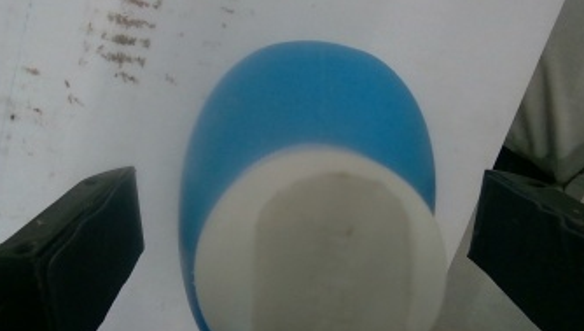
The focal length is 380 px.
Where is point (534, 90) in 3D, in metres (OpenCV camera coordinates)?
(0.233, -0.073, 0.379)

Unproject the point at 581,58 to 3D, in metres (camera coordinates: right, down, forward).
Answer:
(0.261, -0.097, 0.356)

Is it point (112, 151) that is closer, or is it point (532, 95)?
point (112, 151)

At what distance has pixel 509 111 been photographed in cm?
23.6

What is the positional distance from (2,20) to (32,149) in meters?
0.080

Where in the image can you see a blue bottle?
[308, 123]

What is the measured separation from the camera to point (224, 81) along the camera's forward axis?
223 millimetres

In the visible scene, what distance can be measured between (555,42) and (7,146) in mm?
452

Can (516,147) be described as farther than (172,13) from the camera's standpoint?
Yes

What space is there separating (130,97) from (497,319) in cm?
37.6

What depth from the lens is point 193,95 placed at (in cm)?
22.7

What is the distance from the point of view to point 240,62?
0.733 feet

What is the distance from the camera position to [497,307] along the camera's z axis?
36.8cm

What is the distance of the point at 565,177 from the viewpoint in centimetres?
42.5

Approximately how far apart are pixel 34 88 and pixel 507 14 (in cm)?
28.8

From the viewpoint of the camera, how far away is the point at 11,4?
0.215 m

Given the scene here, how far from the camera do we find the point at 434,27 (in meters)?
0.226

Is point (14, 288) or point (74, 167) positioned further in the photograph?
point (74, 167)
